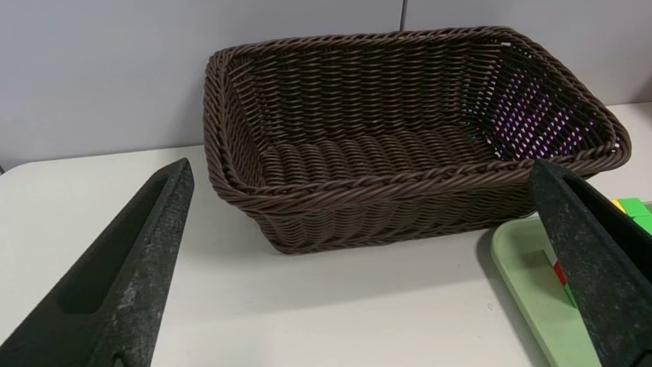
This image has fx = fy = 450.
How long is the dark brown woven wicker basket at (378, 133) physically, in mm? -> 297 mm
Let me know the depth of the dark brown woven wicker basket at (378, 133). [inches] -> 18.3 in
